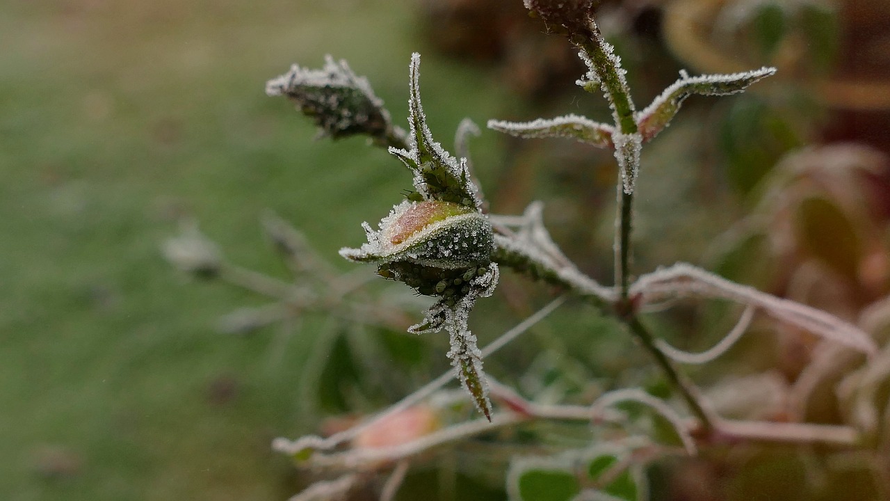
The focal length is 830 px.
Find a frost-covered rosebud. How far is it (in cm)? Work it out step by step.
Position in the image: (439, 243)
Edge pixels: (412, 56), (489, 417)
Size in the image = sqrt((489 - 412)^2 + (417 - 56)^2) = 369 px
Actual size: about 4.6 cm
Distance from the camera = focal length * actual size / size in the image = 830 * 4.6 / 369 = 10.3 cm
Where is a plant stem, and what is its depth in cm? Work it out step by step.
Position in the image: (626, 126)
Edge pixels: (591, 19), (626, 300)
Size in the image = sqrt((626 - 591)^2 + (300 - 19)^2) = 283 px
Actual size: about 3.6 cm
Distance from the camera = focal length * actual size / size in the image = 830 * 3.6 / 283 = 10.6 cm
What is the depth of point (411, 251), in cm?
9.9
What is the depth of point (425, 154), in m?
0.104
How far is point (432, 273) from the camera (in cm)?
10.3
